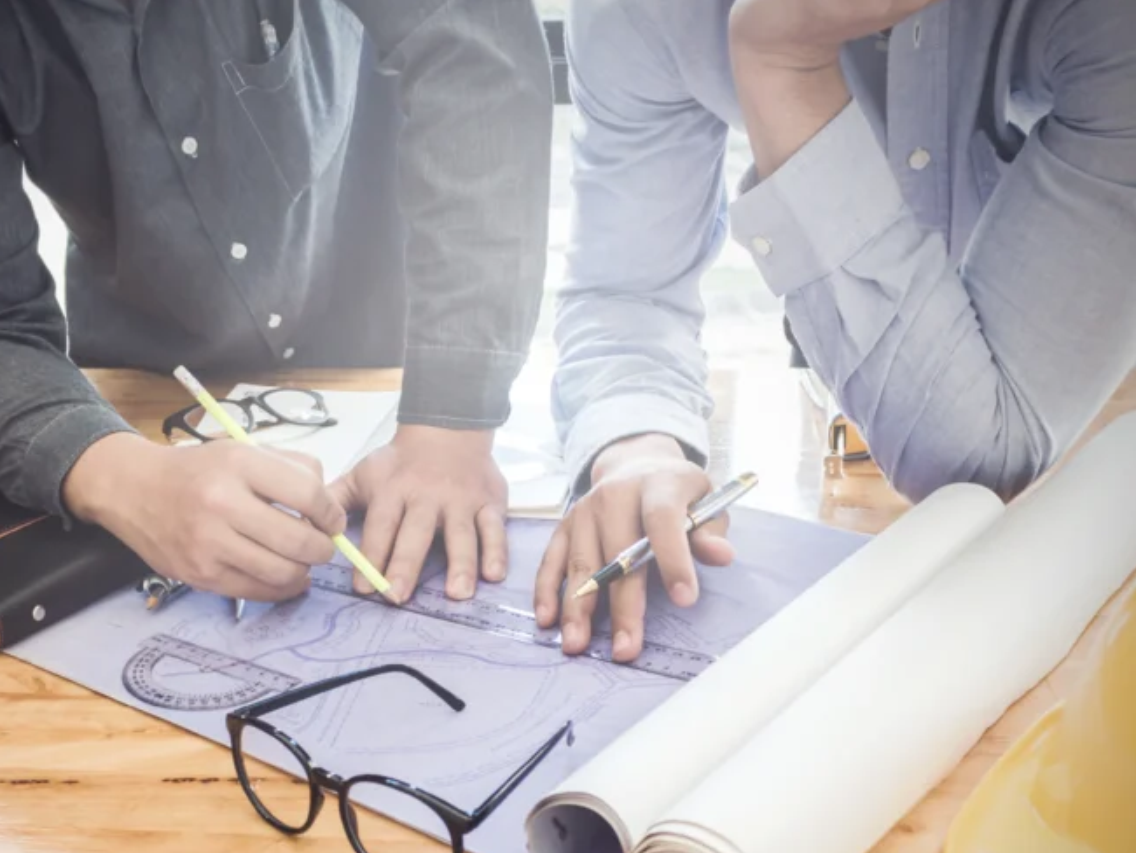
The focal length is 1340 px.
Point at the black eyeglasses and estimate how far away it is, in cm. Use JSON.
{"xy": [367, 832], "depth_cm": 68.7}
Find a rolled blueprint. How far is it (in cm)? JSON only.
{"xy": [907, 703], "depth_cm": 65.7}
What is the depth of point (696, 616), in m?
0.852
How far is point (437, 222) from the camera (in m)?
1.103
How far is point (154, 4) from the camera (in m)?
1.106
